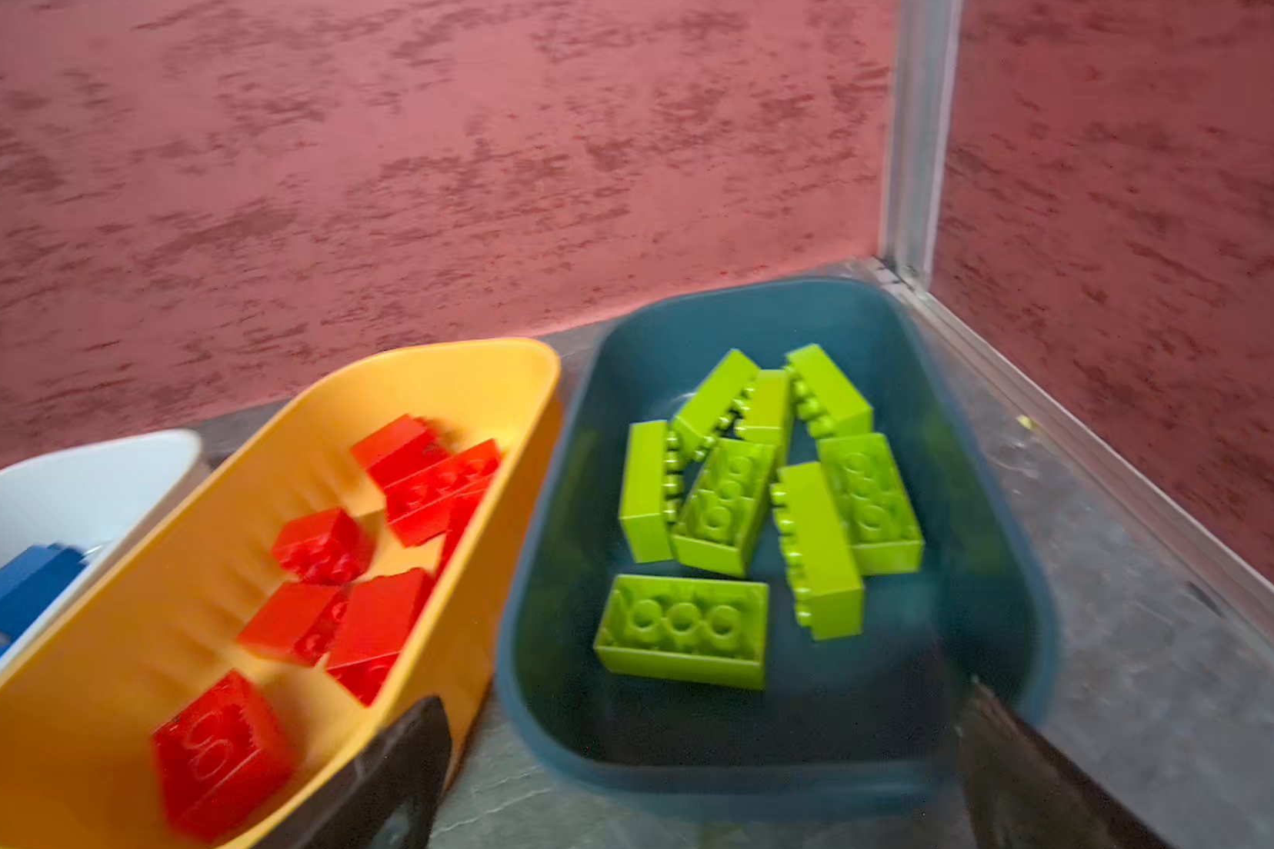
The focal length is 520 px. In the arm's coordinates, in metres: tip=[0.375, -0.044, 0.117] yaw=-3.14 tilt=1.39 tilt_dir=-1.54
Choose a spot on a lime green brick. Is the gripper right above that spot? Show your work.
Lime green brick: pixel (681, 629)
Where the gripper would land: (722, 815)
Offset right in the image: about -0.019 m
Offset up in the image: about 0.077 m
Image right, in the arm's axes = (cos(yaw), sin(yaw)) = (cos(-3.14), sin(-3.14)) = (-1.000, -0.002)
Image up, in the arm's axes = (-sin(yaw), cos(yaw)) = (0.002, -1.000)
Move = offset right * image right + offset up * image up = -0.019 * (-1.000, -0.002) + 0.077 * (0.002, -1.000) = (0.019, -0.077) m
Target = tip + move = (0.375, -0.044) + (0.019, -0.077) = (0.394, -0.121) m
Distance to move = sqrt(0.019^2 + (-0.077)^2) = 0.079 m
Lined up (within 0.02 m)? 0.079 >= 0.02, so no
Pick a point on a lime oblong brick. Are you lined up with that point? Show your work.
Lime oblong brick: pixel (875, 507)
Where the gripper would land: (722, 815)
Offset right in the image: about 0.068 m
Offset up in the image: about 0.116 m
Image right, in the arm's axes = (cos(yaw), sin(yaw)) = (cos(-3.14), sin(-3.14)) = (-1.000, -0.002)
Image up, in the arm's axes = (-sin(yaw), cos(yaw)) = (0.002, -1.000)
Move = offset right * image right + offset up * image up = 0.068 * (-1.000, -0.002) + 0.116 * (0.002, -1.000) = (-0.068, -0.116) m
Target = tip + move = (0.375, -0.044) + (-0.068, -0.116) = (0.307, -0.160) m
Distance to move = sqrt((-0.068)^2 + (-0.116)^2) = 0.134 m
Lined up (within 0.02 m)? 0.134 >= 0.02, so no
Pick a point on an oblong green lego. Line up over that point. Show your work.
Oblong green lego: pixel (650, 475)
Where the gripper would land: (722, 815)
Offset right in the image: about -0.031 m
Offset up in the image: about 0.145 m
Image right, in the arm's axes = (cos(yaw), sin(yaw)) = (cos(-3.14), sin(-3.14)) = (-1.000, -0.002)
Image up, in the arm's axes = (-sin(yaw), cos(yaw)) = (0.002, -1.000)
Move = offset right * image right + offset up * image up = -0.031 * (-1.000, -0.002) + 0.145 * (0.002, -1.000) = (0.031, -0.145) m
Target = tip + move = (0.375, -0.044) + (0.031, -0.145) = (0.406, -0.189) m
Distance to move = sqrt(0.031^2 + (-0.145)^2) = 0.148 m
Lined up before the move (within 0.02 m)? 0.148 >= 0.02, so no
